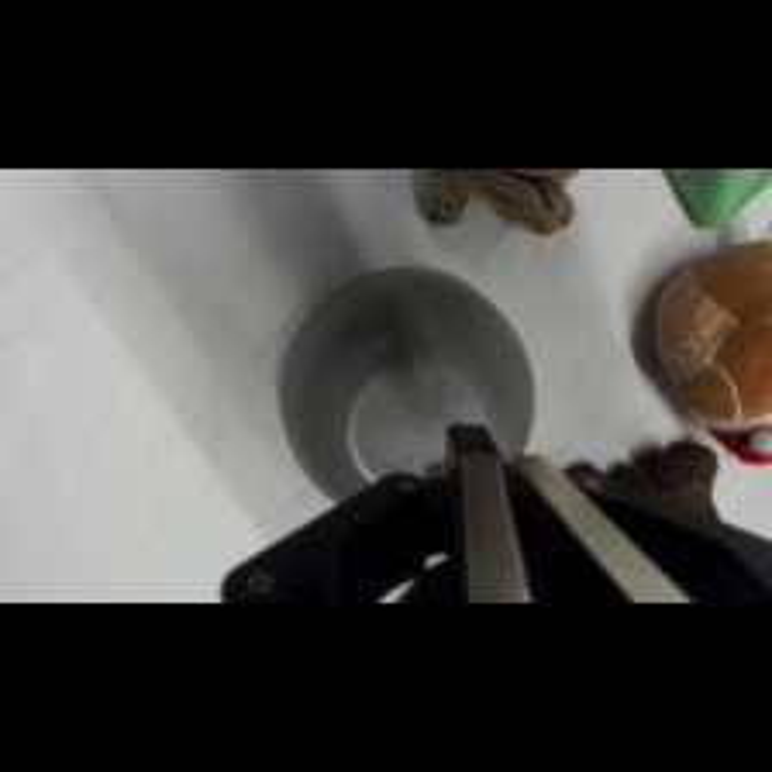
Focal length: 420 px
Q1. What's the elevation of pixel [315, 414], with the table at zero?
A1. Approximately 53 mm

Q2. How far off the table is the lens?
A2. Approximately 277 mm

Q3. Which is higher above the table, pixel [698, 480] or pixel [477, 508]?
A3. Pixel [477, 508]

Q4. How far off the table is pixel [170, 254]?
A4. Approximately 0 mm

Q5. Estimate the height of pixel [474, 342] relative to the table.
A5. Approximately 45 mm

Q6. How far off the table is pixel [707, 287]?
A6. Approximately 47 mm

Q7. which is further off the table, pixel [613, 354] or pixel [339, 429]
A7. Pixel [339, 429]

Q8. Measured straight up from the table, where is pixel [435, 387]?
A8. Approximately 61 mm

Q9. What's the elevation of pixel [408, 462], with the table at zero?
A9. Approximately 66 mm

